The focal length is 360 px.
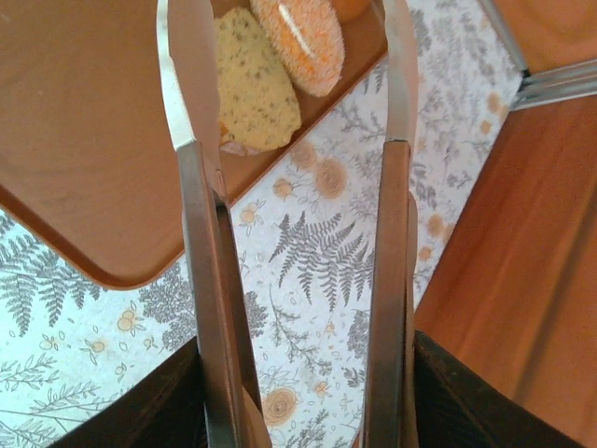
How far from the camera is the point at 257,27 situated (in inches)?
11.30

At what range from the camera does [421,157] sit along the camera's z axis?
0.439m

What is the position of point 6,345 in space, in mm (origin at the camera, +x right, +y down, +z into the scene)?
(-201, 81, 246)

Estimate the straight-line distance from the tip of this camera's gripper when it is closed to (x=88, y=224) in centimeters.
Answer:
23.0

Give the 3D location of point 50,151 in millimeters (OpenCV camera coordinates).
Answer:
(-170, -52, 246)

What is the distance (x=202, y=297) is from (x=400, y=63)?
8.4 centimetres

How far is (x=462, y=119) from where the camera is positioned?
0.472 meters

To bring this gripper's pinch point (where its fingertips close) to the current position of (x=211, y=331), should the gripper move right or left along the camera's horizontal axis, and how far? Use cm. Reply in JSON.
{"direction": "left", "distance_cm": 2.1}

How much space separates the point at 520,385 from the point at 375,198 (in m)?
0.251

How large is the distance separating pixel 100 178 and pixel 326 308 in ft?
0.804

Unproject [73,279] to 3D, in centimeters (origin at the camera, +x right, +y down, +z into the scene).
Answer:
(-16.6, 3.8, 26.3)

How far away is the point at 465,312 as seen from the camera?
1.527 ft

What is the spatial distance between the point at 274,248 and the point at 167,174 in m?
0.119

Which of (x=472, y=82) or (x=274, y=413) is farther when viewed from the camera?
(x=472, y=82)

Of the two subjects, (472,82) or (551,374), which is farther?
(472,82)

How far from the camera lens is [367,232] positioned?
40.5 centimetres

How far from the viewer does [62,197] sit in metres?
0.252

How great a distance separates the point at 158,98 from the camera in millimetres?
278

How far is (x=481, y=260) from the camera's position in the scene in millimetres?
488

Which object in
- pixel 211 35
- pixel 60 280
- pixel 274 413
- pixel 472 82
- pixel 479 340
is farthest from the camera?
pixel 472 82

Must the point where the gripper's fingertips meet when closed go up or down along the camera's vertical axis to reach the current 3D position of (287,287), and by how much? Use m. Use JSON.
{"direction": "down", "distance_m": 0.027}

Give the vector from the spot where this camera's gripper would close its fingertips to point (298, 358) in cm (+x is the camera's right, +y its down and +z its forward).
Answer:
(-0.3, 10.3, 27.8)

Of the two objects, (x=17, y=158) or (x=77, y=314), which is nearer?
(x=17, y=158)

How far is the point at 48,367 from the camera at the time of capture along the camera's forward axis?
0.260 metres

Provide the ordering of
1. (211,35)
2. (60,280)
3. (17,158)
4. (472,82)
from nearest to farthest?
(211,35)
(17,158)
(60,280)
(472,82)

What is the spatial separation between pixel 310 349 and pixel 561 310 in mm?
277

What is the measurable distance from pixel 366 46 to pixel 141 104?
23.5 cm
